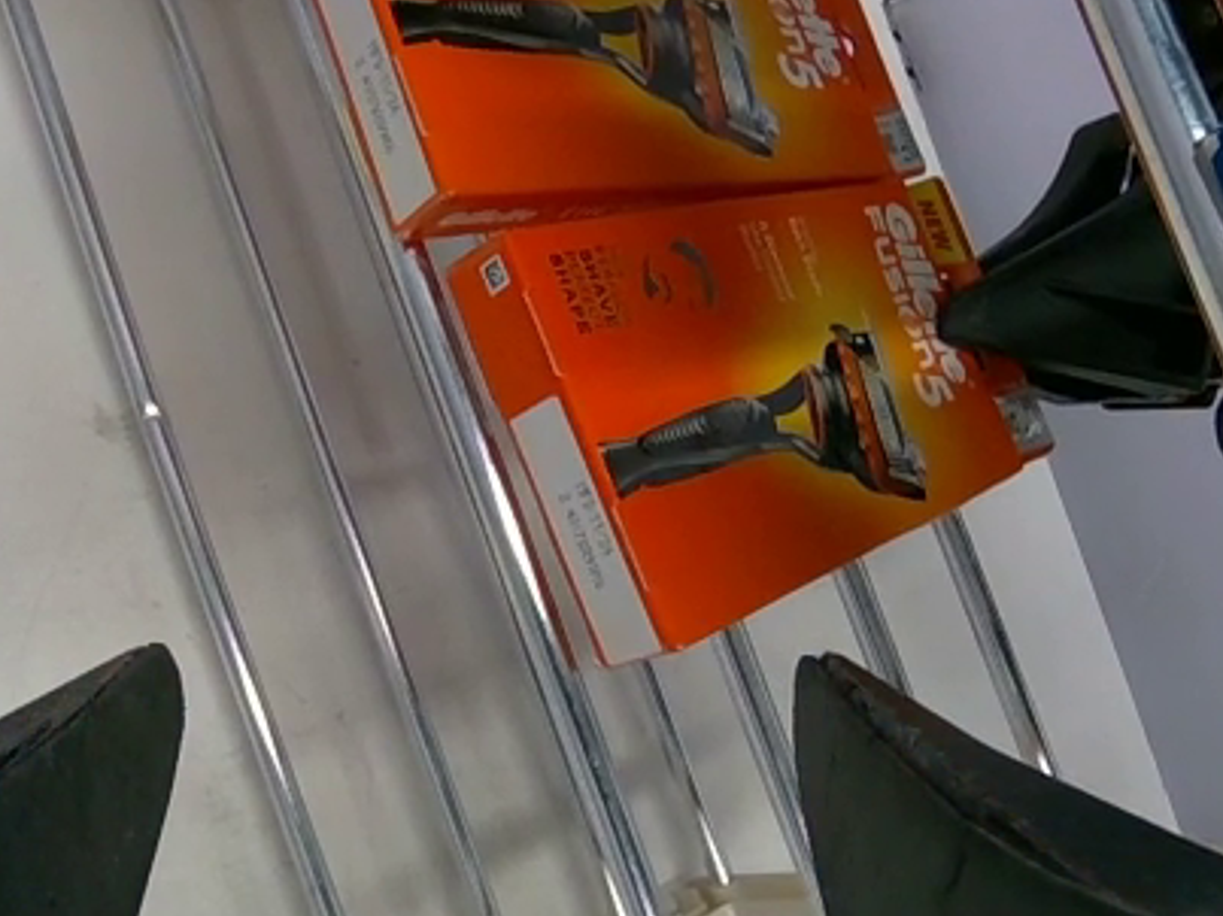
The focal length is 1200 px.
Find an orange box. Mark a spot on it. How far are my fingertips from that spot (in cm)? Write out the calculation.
Where the fingertips would meet: at (490, 673), depth ≈ 14.9 cm
Orange box: at (729, 386), depth ≈ 29.3 cm
Ahead = object depth - fingertip depth = 29.3 - 14.9 = 14.4 cm
Right of the fingertips ≈ 5.4 cm
Down from the fingertips ≈ -5.4 cm
Straight-line distance = √(ahead² + right² + down²) = √(14.4² + 5.4² + (-5.4)²) = 16.3 cm
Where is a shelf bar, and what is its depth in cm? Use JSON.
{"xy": [62, 141], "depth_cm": 43.1}
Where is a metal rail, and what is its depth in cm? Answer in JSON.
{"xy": [189, 74], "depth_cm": 47.3}
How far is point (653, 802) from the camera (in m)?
0.525
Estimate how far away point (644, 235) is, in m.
0.290
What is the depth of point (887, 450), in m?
0.325
